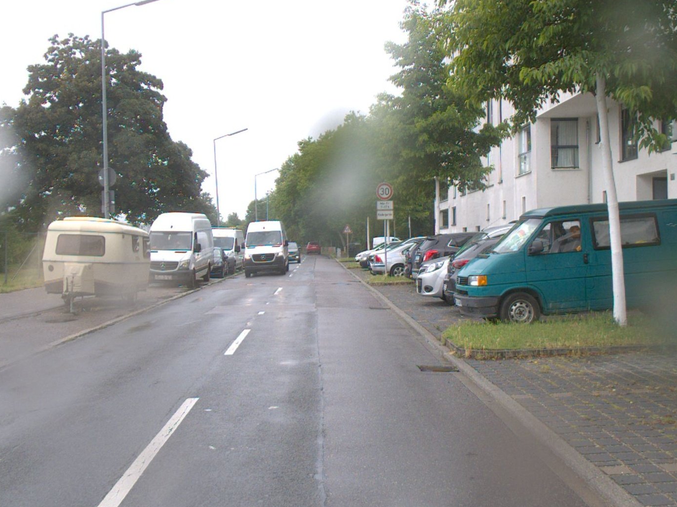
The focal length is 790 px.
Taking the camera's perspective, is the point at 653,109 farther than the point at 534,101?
No

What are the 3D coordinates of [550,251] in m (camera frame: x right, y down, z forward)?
(3.43, -0.03, 12.90)

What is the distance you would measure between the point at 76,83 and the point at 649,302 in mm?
55380

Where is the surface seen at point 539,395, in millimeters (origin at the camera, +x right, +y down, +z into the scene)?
(1916, 1286, 7588)

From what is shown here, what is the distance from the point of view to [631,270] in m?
12.9

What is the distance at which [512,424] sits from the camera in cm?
659

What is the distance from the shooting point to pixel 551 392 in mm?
7724

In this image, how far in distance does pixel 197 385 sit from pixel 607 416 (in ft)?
13.4

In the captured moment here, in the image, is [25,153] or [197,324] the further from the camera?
[25,153]

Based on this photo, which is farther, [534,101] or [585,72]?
[534,101]

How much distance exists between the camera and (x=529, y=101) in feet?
44.5

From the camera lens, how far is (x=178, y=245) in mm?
31554

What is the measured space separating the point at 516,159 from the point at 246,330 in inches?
1144

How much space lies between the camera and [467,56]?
11247mm

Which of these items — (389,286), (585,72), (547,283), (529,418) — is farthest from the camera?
(389,286)

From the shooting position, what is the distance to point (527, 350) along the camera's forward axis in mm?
10310

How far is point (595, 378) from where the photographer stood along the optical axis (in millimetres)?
8396

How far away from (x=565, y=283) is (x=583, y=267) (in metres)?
0.39

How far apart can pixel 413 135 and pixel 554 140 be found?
1523 cm

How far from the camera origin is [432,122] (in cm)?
2763

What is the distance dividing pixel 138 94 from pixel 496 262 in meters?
53.4

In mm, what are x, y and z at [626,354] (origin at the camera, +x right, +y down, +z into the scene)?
(3539, 1185, 9820)

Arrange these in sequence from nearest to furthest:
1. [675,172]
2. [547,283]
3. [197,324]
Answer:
[547,283] → [197,324] → [675,172]
